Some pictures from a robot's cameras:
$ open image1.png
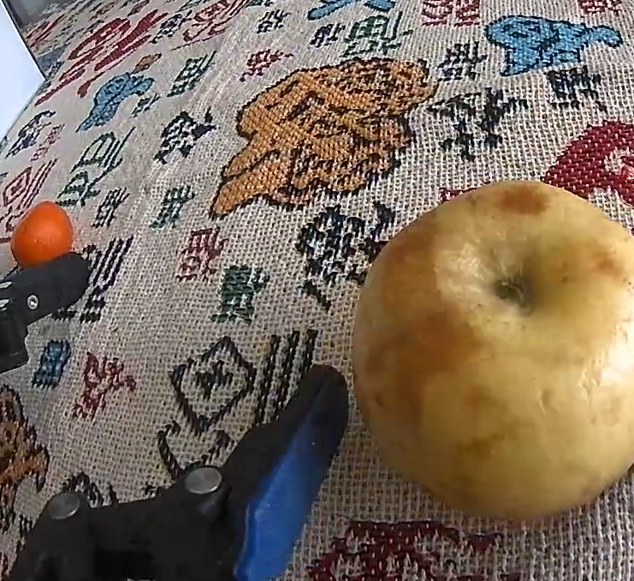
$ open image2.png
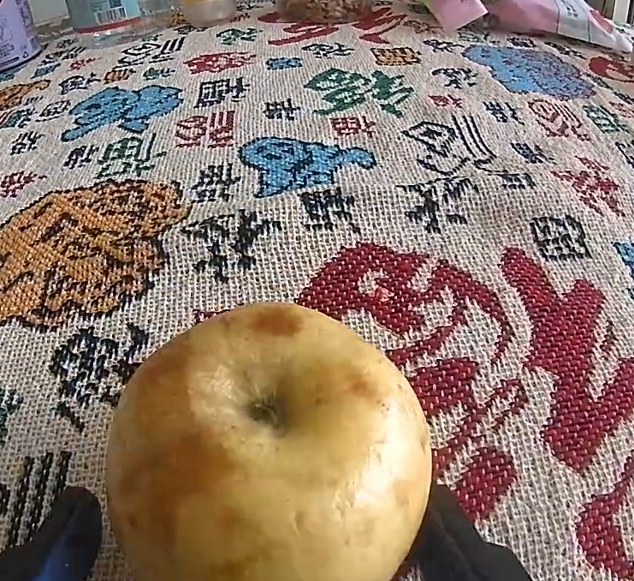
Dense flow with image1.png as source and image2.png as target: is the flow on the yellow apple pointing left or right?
left

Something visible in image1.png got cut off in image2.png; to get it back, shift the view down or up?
down

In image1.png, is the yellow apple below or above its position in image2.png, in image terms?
above

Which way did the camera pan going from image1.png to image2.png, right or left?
right

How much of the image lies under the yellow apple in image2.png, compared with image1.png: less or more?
less

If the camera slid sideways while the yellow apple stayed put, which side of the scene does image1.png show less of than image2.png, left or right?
right

